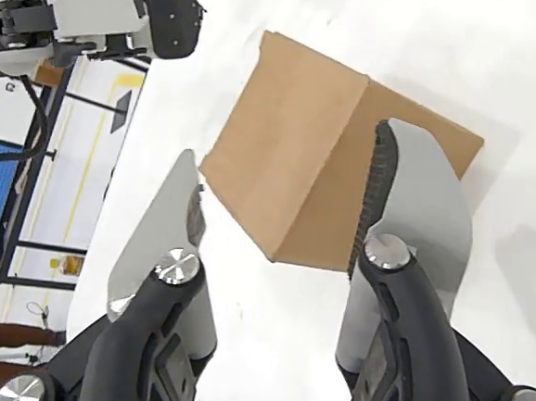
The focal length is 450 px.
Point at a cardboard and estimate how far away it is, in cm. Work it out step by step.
Location: (286, 165)
Endpoints: (286, 262), (376, 83)
Size in pixels = √((376 − 286)² + (262 − 83)²) = 200 px
Actual size ≈ 7.7 cm
Depth = focal length × actual size ÷ size in pixels = 450 × 7.7 ÷ 200 = 17.3 cm
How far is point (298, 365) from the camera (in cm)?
26.5
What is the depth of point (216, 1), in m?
0.525
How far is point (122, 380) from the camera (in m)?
0.066
